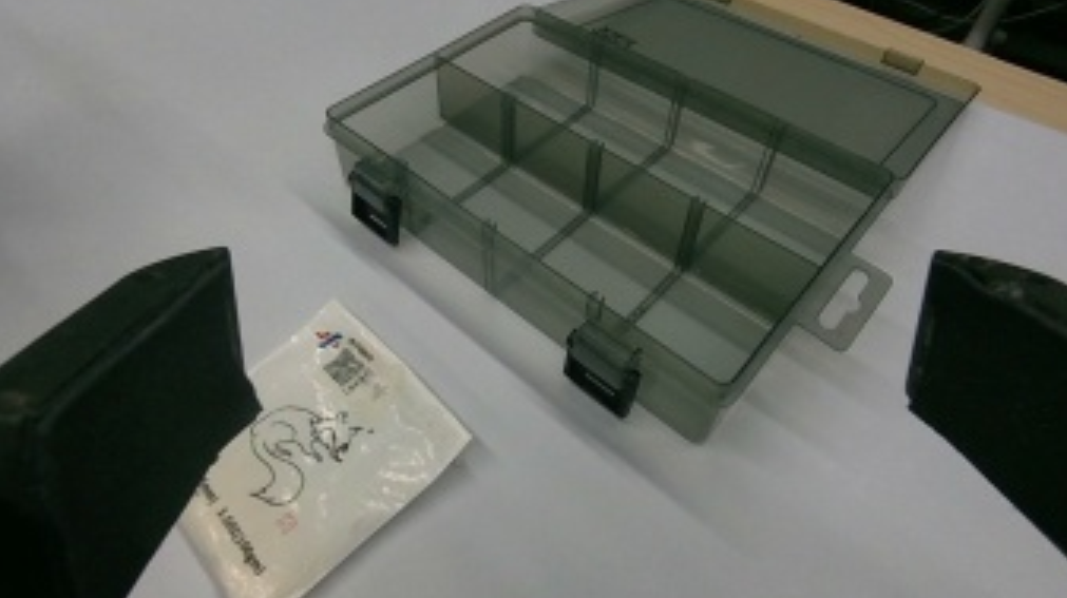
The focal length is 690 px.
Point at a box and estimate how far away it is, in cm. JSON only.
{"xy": [641, 197], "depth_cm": 27.8}
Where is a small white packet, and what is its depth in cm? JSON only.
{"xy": [356, 438], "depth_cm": 22.5}
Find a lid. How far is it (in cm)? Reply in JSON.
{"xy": [878, 109], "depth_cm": 34.9}
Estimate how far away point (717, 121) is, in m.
0.312
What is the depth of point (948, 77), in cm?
36.0
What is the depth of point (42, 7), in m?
0.428
